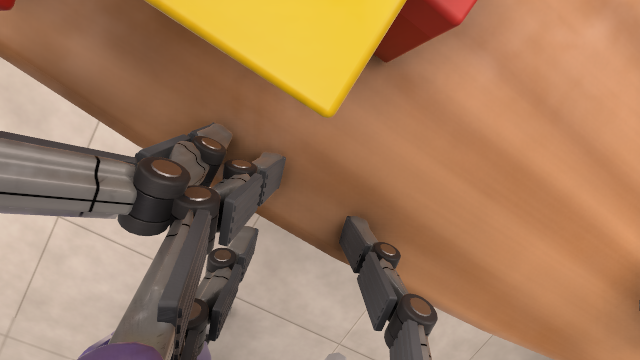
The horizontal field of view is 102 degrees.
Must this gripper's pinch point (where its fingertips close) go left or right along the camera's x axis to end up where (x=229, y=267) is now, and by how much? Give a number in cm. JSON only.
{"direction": "left", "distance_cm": 4.1}

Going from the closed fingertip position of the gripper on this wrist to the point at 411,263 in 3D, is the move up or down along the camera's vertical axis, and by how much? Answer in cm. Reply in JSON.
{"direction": "down", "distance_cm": 2.5}

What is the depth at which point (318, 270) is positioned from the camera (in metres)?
1.05

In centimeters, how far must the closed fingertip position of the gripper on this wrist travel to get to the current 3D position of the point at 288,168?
4.0

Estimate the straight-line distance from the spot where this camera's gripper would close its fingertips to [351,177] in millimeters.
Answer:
42

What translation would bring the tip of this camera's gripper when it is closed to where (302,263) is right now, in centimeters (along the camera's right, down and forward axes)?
(-6.3, 30.1, 88.3)

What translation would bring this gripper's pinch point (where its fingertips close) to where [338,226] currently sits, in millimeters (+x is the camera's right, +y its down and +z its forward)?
(19, -2, 14)

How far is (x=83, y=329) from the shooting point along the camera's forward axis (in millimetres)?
1049

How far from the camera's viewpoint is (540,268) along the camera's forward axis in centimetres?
18.4

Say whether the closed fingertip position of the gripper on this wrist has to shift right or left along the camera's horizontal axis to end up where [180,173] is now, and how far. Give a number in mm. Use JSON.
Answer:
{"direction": "left", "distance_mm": 37}

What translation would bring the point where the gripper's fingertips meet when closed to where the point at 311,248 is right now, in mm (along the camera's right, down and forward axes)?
(-27, 237, 868)

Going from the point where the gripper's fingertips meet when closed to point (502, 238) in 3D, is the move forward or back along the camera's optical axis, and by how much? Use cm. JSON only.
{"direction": "forward", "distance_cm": 2.4}

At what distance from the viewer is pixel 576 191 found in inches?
6.66

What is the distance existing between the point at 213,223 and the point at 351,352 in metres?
1.34

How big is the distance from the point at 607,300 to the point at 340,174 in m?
0.23

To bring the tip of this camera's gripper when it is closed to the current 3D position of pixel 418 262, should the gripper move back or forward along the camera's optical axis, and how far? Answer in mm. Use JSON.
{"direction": "forward", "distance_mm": 25}

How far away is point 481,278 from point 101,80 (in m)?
0.26

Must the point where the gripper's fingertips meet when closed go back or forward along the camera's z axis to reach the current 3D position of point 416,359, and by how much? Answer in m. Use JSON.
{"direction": "back", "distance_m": 0.067}

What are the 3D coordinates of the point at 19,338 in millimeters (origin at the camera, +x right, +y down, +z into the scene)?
(-1204, 635, 1041)

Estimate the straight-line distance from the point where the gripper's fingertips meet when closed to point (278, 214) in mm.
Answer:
24
